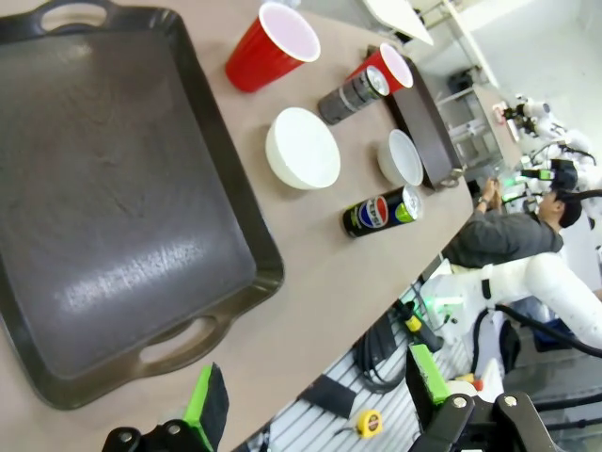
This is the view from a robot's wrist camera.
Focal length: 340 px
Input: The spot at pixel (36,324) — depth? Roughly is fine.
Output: 217 millimeters
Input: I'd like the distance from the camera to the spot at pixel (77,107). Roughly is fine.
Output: 277 millimeters
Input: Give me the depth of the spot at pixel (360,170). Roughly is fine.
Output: 576 millimeters
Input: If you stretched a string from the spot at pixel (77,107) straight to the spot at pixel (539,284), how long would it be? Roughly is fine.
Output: 946 millimeters
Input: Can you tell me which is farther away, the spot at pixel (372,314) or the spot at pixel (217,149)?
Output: The spot at pixel (372,314)
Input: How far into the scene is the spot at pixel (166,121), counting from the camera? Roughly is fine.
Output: 350 millimeters
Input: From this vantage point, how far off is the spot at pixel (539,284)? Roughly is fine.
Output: 680 millimeters
